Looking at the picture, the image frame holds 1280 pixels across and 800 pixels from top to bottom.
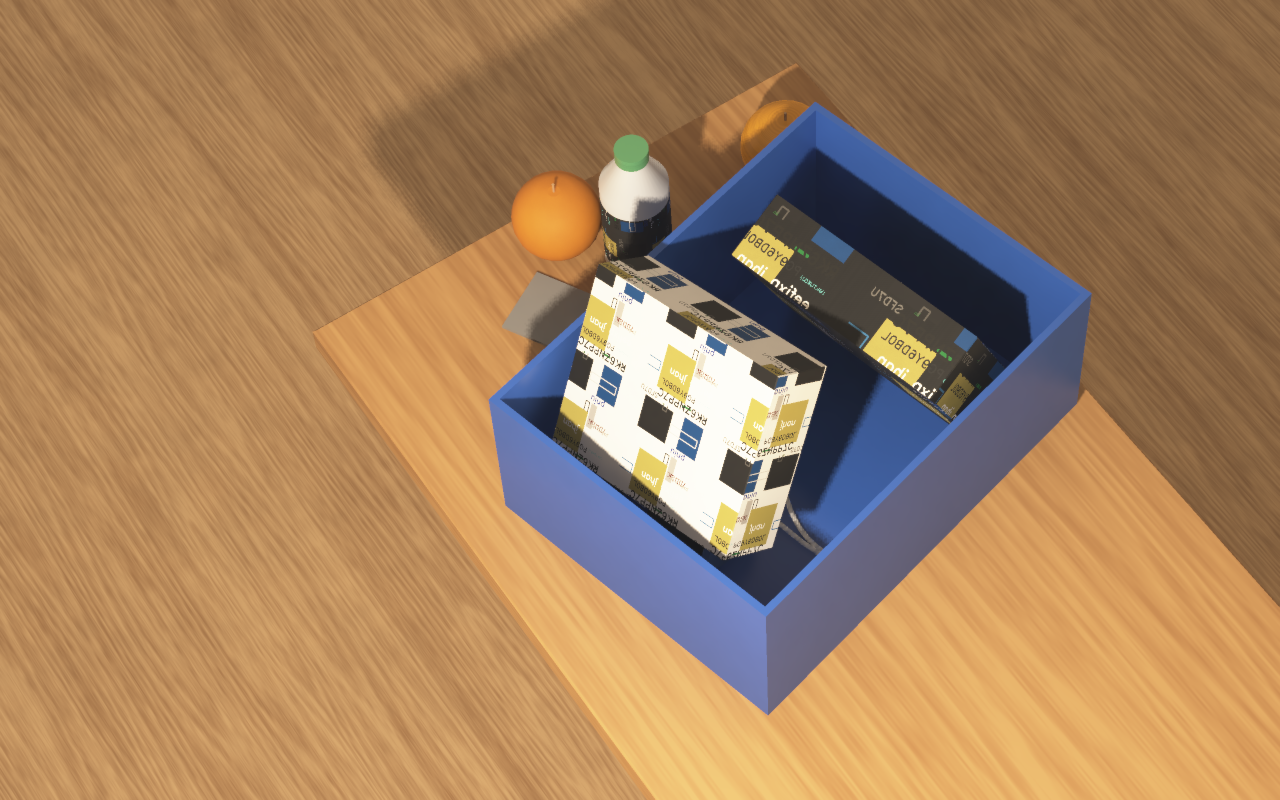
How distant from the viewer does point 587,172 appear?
3.734 meters

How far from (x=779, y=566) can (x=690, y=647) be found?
109 mm

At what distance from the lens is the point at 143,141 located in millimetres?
3787

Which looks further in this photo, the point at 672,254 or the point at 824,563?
the point at 672,254

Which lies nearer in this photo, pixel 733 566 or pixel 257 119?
pixel 733 566

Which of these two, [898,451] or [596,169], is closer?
[898,451]

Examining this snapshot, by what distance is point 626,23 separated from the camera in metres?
3.850

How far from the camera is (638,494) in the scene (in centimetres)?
256.6

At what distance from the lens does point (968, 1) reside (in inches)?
151.37

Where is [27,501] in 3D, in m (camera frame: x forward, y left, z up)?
(3.527, 0.681, -0.113)

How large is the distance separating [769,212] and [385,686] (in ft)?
3.158

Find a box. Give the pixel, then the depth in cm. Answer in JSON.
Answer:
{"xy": [687, 406], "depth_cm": 251.5}

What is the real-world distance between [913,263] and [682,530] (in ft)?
1.239

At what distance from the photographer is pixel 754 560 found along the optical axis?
2665 millimetres

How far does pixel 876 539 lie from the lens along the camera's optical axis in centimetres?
254.0

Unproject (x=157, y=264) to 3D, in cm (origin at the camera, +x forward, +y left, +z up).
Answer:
(369.1, 56.1, 15.8)

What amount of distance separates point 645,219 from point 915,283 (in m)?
0.247

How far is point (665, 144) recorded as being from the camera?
2.904 metres

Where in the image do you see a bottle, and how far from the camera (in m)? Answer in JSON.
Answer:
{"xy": [633, 201], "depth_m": 2.726}
